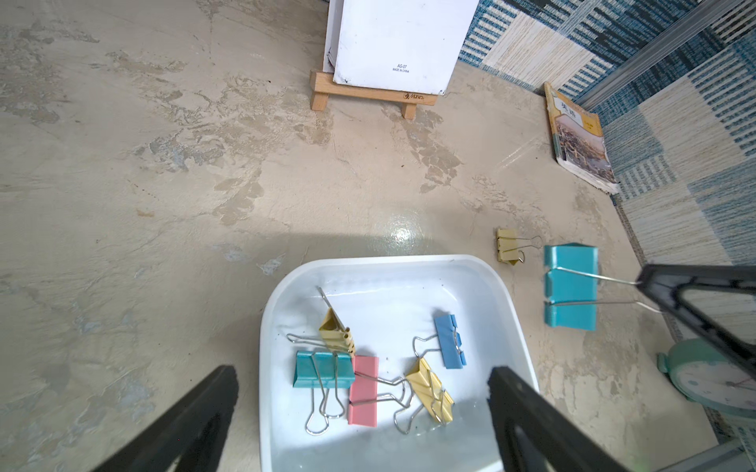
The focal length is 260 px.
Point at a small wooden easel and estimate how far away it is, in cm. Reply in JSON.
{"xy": [324, 85], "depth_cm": 32.1}
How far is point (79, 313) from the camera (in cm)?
20.4
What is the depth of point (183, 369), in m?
0.213
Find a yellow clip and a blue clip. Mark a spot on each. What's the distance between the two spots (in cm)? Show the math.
Yellow clip: at (437, 400), depth ≈ 25.3 cm
Blue clip: at (334, 367), depth ≈ 22.9 cm
Gap in the image plane ≈ 10.4 cm
Depth gap = 25.3 - 22.9 = 2.4 cm
Distance = sqrt(gap in the image plane^2 + depth gap^2) = sqrt(10.4^2 + 2.4^2) = 10.7 cm
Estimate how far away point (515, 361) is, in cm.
26.0
